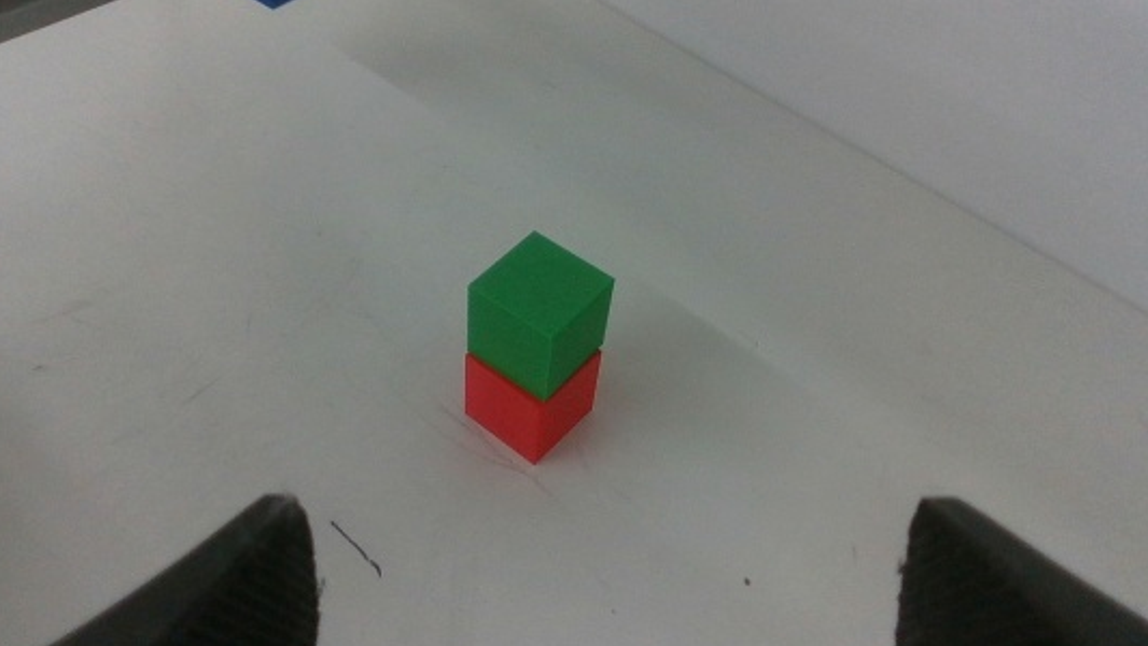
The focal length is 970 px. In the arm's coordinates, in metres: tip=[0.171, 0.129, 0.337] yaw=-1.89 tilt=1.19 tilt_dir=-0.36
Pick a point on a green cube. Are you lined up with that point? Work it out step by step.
Green cube: at (543, 306)
Spot straight below the gripper: below the picture
Gap right in the picture: about 0.005 m
Gap up in the picture: about 0.264 m
Picture right, in the arm's axes = (cos(yaw), sin(yaw)) = (cos(-1.89), sin(-1.89)) = (-0.314, -0.949)
Picture up, in the arm's axes = (-sin(yaw), cos(yaw)) = (0.949, -0.314)
Move = gap right * picture right + gap up * picture up = 0.005 * (-0.314, -0.949) + 0.264 * (0.949, -0.314) = (0.249, -0.088) m
Target = tip + move = (0.171, 0.129) + (0.249, -0.088) = (0.420, 0.041) m
Length of the move = sqrt(0.249^2 + (-0.088)^2) = 0.264 m
Lined up (within 0.02 m)? 0.264 >= 0.02, so no
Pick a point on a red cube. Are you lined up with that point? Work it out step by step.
Red cube: at (530, 408)
Spot straight below the gripper: below the picture
Gap right in the picture: about 0.004 m
Gap up in the picture: about 0.256 m
Picture right, in the arm's axes = (cos(yaw), sin(yaw)) = (cos(-1.89), sin(-1.89)) = (-0.314, -0.949)
Picture up, in the arm's axes = (-sin(yaw), cos(yaw)) = (0.949, -0.314)
Move = gap right * picture right + gap up * picture up = 0.004 * (-0.314, -0.949) + 0.256 * (0.949, -0.314) = (0.242, -0.084) m
Target = tip + move = (0.171, 0.129) + (0.242, -0.084) = (0.413, 0.045) m
Length of the move = sqrt(0.242^2 + (-0.084)^2) = 0.256 m
Lined up (within 0.02 m)? 0.256 >= 0.02, so no
